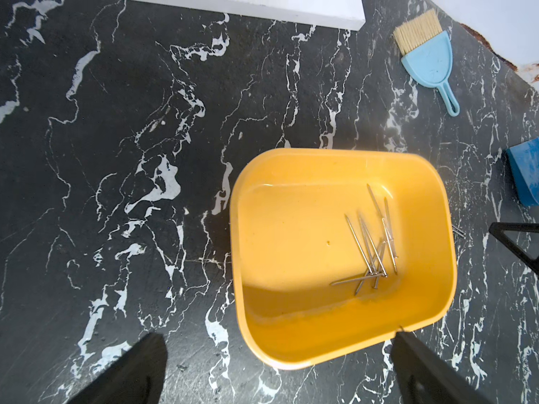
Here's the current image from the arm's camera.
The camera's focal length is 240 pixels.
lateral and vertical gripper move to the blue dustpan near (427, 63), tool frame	22.9cm right / 11.0cm up
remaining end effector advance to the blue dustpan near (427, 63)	36.4cm
